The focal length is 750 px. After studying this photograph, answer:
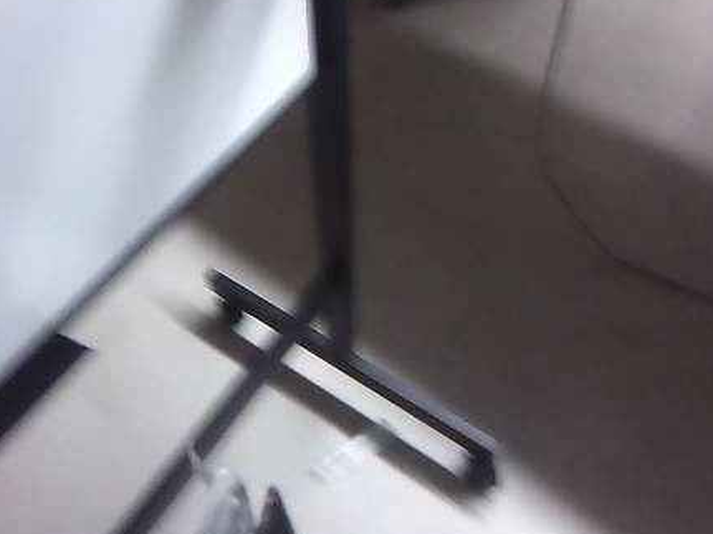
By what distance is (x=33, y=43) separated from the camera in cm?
38.4

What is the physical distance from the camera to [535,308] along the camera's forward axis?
4.296ft

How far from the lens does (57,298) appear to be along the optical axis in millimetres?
502

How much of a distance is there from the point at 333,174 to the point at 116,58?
0.370 metres

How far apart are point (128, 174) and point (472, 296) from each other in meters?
0.902

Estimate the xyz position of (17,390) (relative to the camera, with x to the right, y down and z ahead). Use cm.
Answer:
(-22.1, 8.1, 48.9)

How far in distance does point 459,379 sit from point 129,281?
60.8 centimetres

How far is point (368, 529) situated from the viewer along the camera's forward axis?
3.630ft

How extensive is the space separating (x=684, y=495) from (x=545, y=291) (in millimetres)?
374

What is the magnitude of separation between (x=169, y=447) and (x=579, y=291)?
733mm

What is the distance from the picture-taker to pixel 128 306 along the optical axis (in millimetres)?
1324

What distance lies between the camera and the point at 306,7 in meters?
0.604

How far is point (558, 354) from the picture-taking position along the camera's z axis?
1.259 metres

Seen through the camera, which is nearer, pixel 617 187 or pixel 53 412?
pixel 53 412

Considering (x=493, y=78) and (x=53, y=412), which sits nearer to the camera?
(x=53, y=412)

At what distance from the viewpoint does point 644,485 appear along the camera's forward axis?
114.1cm

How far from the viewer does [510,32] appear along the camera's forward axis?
5.643ft

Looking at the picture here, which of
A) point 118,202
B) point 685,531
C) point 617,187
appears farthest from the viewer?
point 617,187

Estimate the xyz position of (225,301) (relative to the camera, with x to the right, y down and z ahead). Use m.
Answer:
(-0.218, 0.058, 1.246)

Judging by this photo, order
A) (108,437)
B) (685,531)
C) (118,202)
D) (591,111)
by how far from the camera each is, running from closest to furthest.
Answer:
1. (118,202)
2. (685,531)
3. (108,437)
4. (591,111)

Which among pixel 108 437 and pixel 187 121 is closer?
pixel 187 121

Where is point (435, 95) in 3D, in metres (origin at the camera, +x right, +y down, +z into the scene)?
(0.172, -0.373, 1.612)

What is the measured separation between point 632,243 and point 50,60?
1.188 meters
